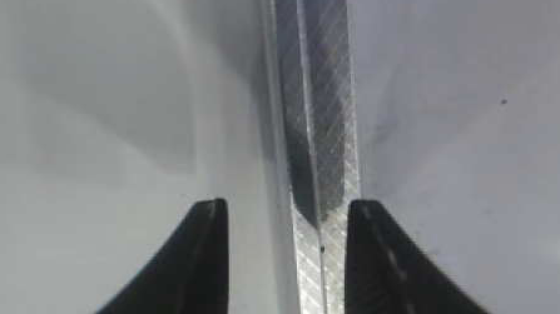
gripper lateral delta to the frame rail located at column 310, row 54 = Right: 5 millimetres.
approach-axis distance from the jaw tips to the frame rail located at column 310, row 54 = 32 millimetres.
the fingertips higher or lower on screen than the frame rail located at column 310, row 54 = Lower.
